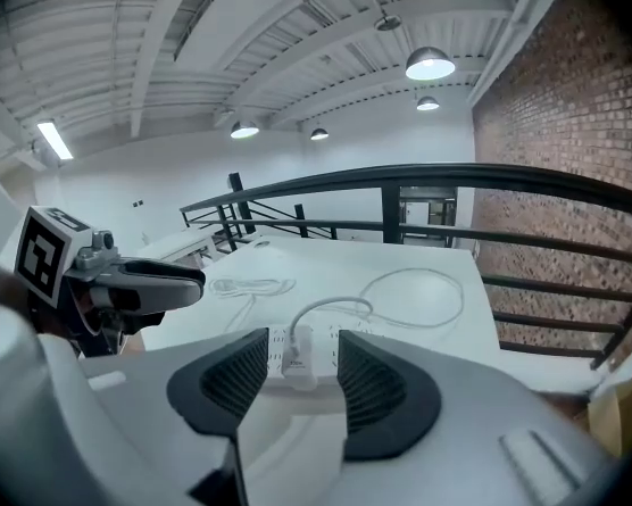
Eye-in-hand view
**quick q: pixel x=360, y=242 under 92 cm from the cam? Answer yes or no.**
yes

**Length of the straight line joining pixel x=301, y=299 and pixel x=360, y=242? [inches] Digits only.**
12.1

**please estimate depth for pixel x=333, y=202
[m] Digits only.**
5.087

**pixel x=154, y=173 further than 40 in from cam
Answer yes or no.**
yes

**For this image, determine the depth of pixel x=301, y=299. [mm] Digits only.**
348

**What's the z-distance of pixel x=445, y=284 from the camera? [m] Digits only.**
0.300

